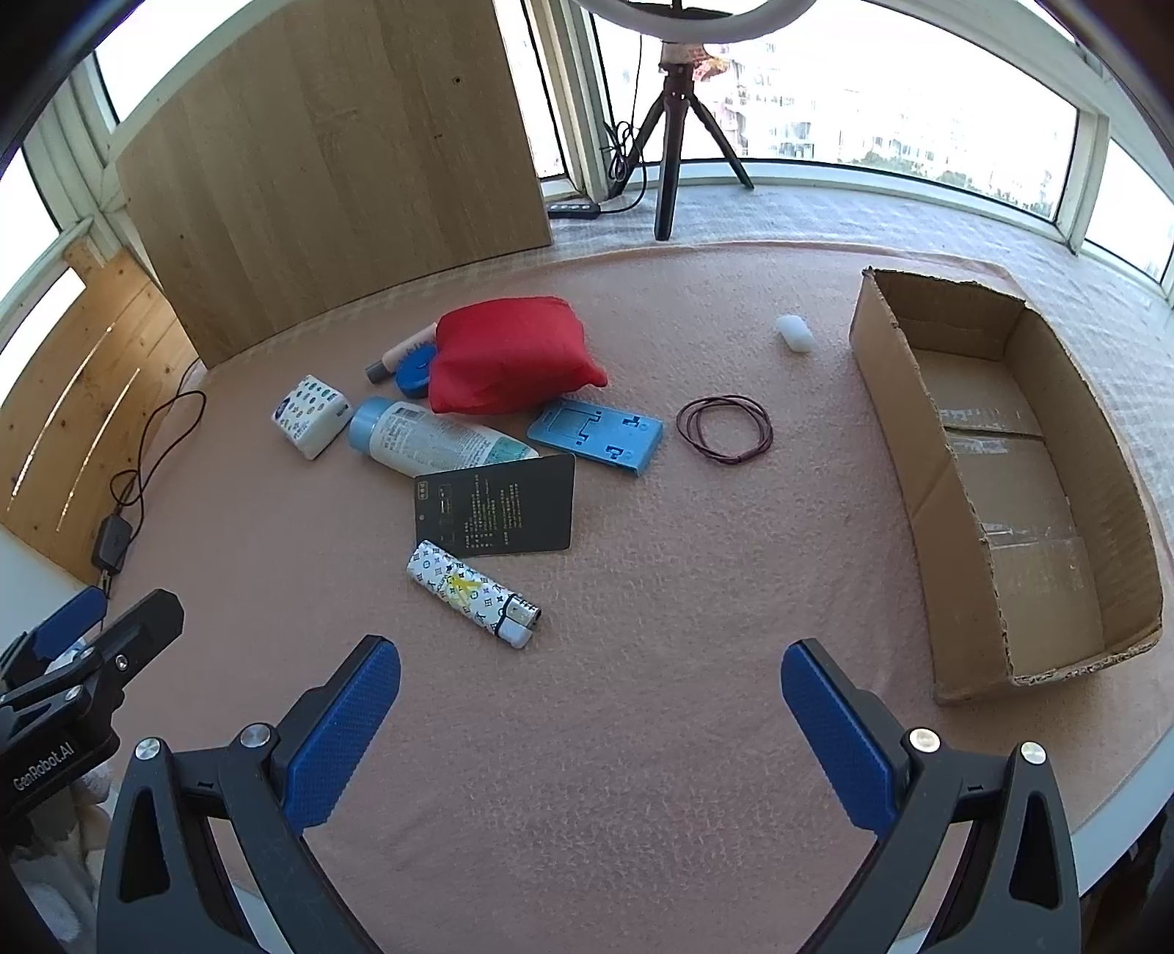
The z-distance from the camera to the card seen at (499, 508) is 23.7 cm.
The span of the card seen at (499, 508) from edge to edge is 4.7 cm.
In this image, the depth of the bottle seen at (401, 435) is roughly 26.0 cm.
